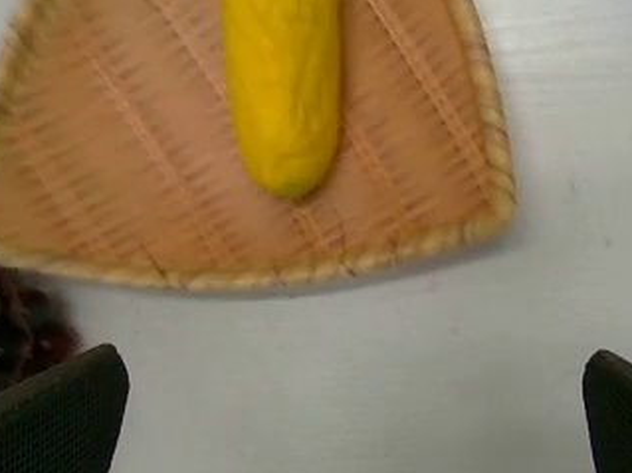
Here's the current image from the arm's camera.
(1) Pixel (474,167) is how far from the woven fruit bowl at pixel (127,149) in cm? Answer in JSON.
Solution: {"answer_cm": 15}
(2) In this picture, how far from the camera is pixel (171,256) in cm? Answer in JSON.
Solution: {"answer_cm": 33}
